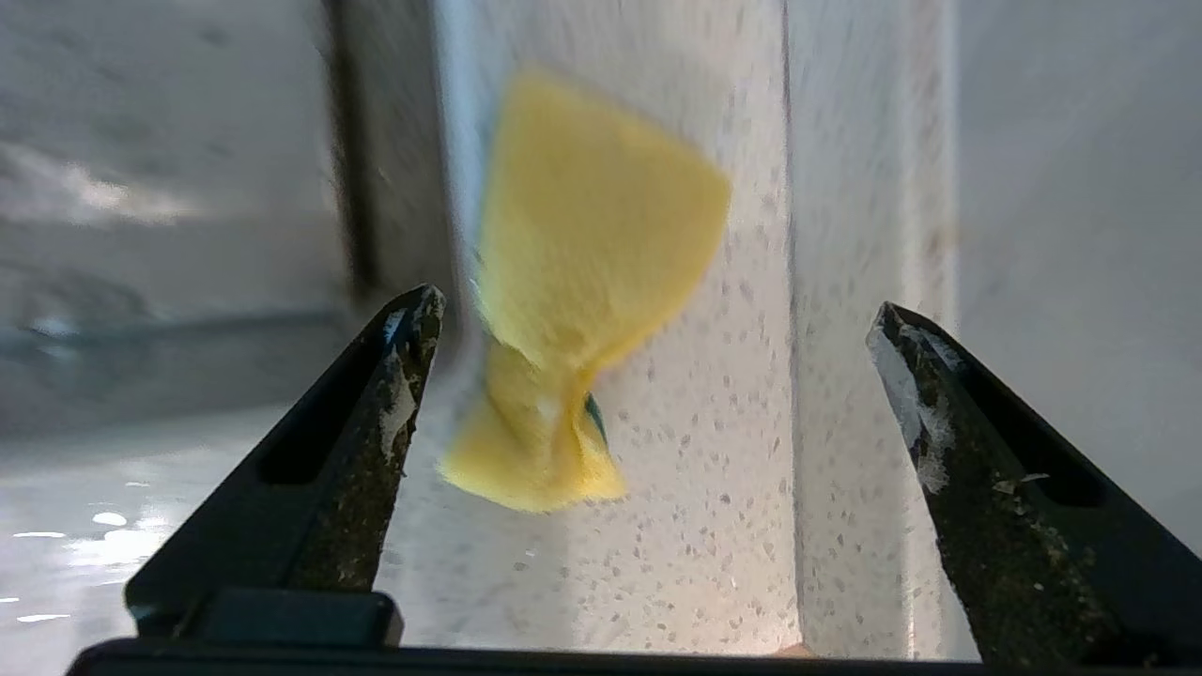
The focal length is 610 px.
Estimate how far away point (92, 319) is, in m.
0.286
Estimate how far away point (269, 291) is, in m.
0.314
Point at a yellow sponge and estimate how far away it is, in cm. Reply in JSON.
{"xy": [607, 200], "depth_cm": 15.2}
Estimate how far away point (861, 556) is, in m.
0.182
